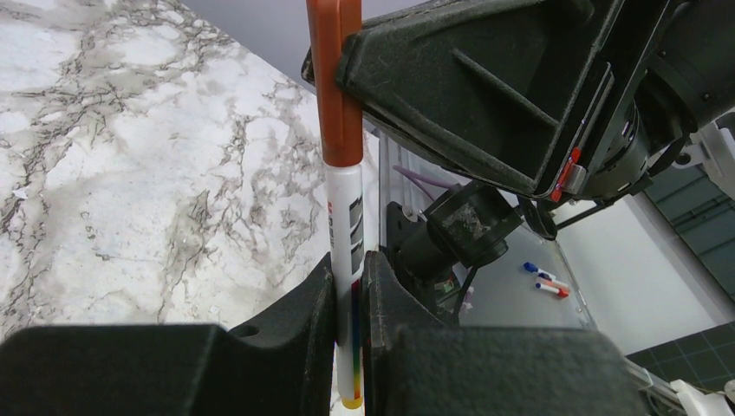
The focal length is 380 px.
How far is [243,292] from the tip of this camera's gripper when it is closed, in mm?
198

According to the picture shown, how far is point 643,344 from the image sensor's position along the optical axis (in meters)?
1.908

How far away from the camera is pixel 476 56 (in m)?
0.108

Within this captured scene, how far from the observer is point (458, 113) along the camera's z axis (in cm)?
11.0

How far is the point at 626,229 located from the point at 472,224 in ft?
7.627

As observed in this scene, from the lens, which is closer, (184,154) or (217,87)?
(184,154)

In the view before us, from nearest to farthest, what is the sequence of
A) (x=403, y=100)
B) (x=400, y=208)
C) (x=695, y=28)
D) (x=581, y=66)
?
1. (x=403, y=100)
2. (x=581, y=66)
3. (x=695, y=28)
4. (x=400, y=208)

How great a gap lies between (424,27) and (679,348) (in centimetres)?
225.9

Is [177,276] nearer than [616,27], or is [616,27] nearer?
[616,27]

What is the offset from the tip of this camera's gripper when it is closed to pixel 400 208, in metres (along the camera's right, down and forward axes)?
(0.050, -0.025, 0.396)

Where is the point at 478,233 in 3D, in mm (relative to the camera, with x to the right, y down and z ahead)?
(111, 22, 390)

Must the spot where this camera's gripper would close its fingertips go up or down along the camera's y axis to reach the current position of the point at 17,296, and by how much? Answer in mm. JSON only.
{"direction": "down", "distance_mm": 31}

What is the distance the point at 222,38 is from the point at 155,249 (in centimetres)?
36.0

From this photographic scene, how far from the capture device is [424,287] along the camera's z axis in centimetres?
46.1

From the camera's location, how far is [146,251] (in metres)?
0.281

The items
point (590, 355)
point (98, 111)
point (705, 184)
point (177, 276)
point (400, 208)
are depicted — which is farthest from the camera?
point (705, 184)

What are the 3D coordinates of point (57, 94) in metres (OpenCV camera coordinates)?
(-0.260, -0.098, 0.309)

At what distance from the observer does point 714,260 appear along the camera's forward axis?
1850mm

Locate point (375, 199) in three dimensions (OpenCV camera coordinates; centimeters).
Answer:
(0.7, -1.8, 53.0)

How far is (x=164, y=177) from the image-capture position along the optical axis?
32.9cm

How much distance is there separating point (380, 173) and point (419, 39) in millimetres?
485

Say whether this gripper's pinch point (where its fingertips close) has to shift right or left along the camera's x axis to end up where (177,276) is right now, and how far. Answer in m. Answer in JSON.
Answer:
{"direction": "left", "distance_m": 0.141}

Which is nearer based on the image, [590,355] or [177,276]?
[590,355]

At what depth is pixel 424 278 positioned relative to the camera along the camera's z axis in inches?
18.15

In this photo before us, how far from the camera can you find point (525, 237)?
83.0 cm

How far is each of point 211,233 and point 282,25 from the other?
0.379m

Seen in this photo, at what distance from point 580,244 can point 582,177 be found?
2.613 meters
